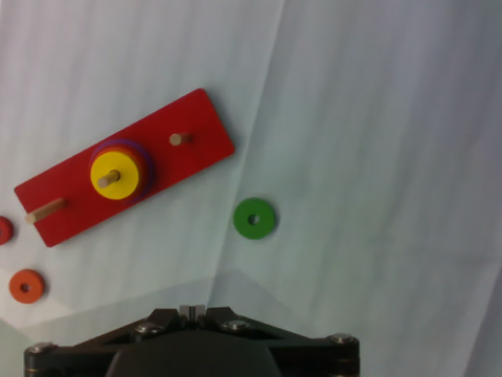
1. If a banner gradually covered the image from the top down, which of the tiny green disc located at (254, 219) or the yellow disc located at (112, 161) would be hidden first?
the yellow disc
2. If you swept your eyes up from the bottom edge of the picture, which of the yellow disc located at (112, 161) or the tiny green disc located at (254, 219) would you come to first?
the tiny green disc
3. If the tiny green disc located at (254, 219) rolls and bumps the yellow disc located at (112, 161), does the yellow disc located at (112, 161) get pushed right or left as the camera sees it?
left
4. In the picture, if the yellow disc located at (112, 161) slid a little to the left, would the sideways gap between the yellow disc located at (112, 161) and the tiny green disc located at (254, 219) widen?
yes
